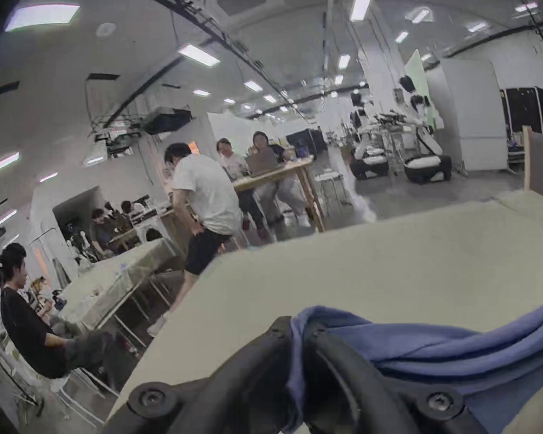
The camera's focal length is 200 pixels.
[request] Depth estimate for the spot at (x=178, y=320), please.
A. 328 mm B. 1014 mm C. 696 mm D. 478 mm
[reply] C
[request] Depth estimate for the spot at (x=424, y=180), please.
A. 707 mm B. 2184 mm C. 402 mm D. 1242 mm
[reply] B
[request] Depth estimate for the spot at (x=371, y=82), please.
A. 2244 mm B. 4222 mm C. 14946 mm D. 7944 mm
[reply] B
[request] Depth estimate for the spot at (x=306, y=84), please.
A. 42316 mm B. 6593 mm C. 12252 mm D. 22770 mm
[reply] B
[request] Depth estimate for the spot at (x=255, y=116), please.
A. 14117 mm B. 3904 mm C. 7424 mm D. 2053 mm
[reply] C
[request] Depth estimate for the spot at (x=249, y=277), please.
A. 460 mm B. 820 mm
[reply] B
